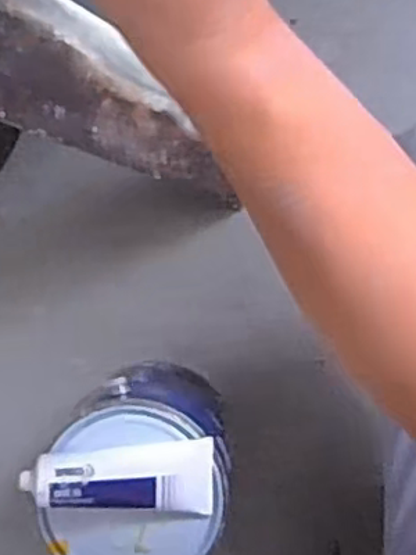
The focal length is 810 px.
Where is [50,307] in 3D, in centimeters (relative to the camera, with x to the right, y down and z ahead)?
(-15.3, 2.8, 81.2)

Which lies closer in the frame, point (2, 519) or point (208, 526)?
point (208, 526)

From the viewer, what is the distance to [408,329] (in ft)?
1.099

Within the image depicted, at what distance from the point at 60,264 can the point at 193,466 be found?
0.257 metres

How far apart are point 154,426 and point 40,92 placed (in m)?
0.275

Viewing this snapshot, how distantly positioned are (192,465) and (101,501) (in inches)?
2.79

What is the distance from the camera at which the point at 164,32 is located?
0.883ft

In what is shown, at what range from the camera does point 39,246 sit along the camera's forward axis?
0.795 m

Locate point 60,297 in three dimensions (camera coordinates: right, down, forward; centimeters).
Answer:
(-14.3, 1.8, 80.7)

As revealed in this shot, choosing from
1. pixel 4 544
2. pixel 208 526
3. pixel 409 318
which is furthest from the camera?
pixel 4 544

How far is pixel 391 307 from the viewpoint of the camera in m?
0.333

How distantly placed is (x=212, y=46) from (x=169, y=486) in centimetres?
43.2

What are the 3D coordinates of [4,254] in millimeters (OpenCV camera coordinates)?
(-197, -24, 805)

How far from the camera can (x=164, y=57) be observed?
27.7 cm

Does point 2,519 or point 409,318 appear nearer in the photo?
point 409,318

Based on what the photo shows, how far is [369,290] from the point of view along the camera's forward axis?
13.08 inches

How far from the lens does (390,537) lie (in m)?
0.528

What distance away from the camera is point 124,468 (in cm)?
63.0

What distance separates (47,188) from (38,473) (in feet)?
0.893

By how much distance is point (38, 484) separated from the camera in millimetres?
620

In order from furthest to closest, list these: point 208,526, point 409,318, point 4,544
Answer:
point 4,544, point 208,526, point 409,318
